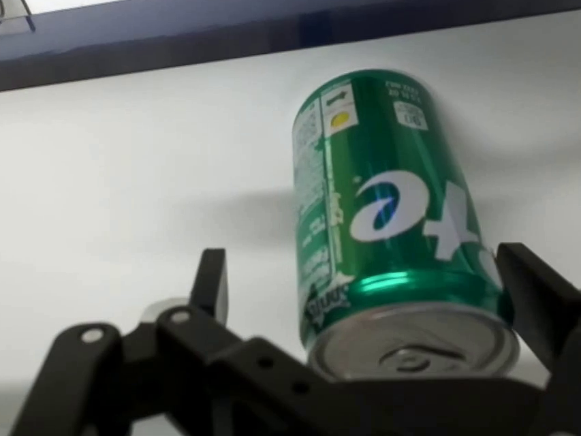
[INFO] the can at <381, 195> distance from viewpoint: 6 in
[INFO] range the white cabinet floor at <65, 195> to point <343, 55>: 6 in
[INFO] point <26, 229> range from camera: 9 in
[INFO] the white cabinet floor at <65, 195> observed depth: 9 in
